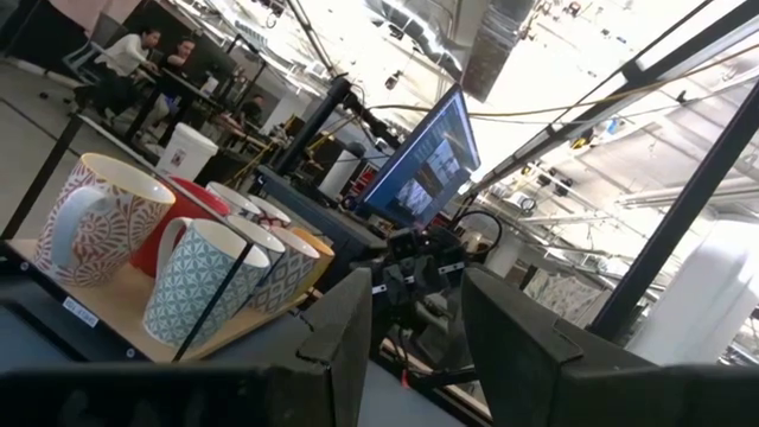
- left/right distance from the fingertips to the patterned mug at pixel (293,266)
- 13.3 centimetres left
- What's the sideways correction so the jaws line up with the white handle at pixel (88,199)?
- 26.0 centimetres left
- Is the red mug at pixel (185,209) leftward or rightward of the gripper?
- left
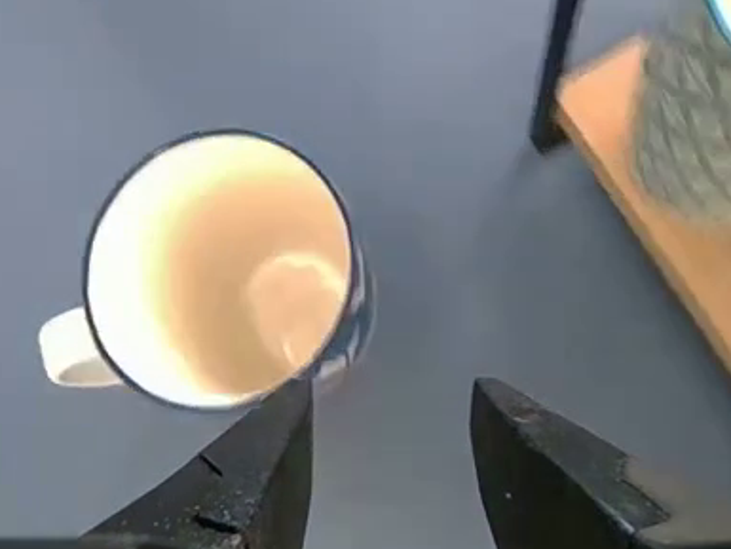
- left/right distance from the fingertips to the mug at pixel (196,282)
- 6.6 centimetres left
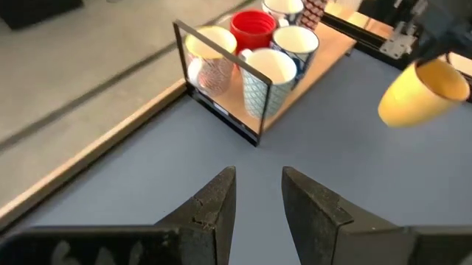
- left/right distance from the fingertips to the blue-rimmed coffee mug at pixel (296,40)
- 9.3 centimetres right
